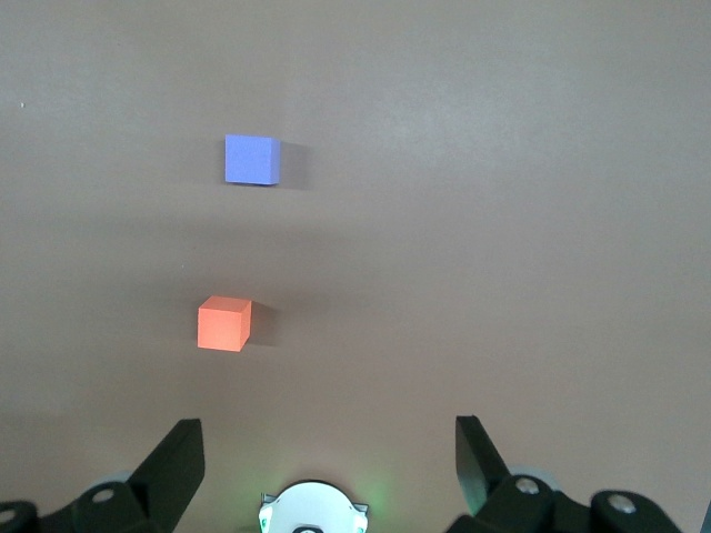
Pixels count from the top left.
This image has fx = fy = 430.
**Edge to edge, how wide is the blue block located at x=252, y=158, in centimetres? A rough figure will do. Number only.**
7

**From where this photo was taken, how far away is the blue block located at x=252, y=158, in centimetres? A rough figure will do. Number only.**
56

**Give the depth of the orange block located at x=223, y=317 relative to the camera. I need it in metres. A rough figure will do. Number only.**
0.61

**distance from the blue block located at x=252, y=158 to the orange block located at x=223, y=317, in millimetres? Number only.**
226

